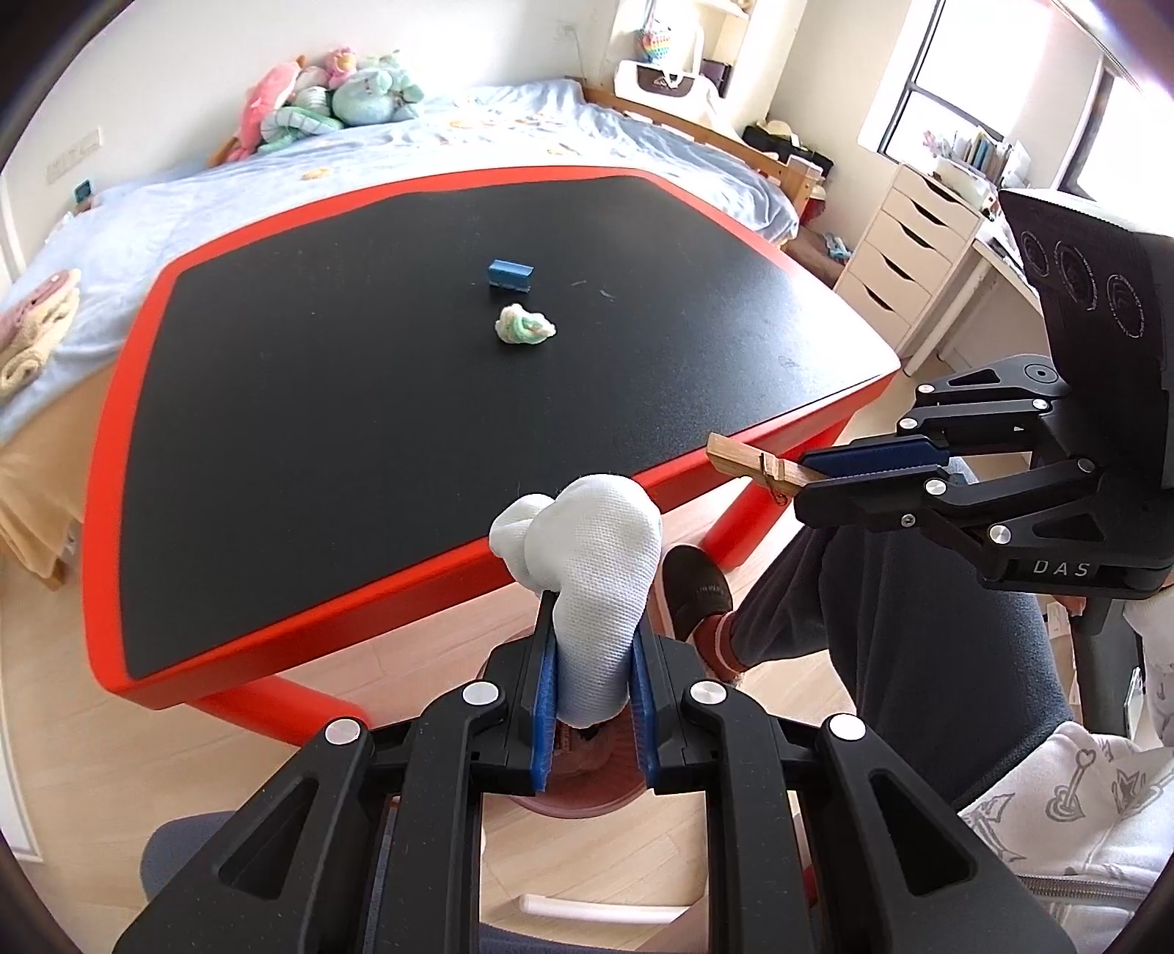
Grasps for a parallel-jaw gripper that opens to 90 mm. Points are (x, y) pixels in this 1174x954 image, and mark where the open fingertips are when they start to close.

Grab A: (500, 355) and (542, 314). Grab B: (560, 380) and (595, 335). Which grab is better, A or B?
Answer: A

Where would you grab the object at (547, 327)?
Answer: [[465, 327], [583, 343]]

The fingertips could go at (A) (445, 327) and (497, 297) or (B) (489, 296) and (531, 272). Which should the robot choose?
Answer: B

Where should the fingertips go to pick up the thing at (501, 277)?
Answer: [[477, 277], [544, 285]]

